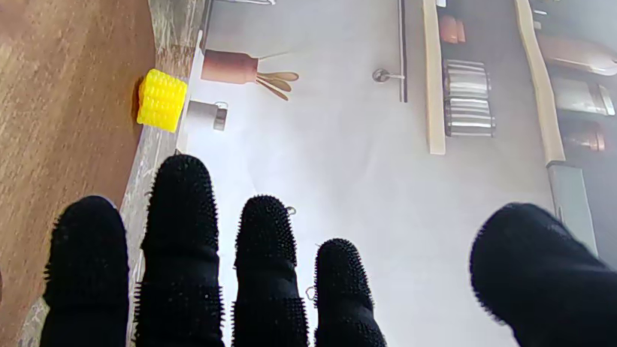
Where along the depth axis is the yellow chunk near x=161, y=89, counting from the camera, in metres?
Looks like 0.346 m.
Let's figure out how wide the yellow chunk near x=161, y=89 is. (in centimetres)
Approximately 3.7 cm.
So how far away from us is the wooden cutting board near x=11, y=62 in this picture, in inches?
6.9 in, roughly.
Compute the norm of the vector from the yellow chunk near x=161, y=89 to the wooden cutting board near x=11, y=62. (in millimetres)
About 178 mm apart.
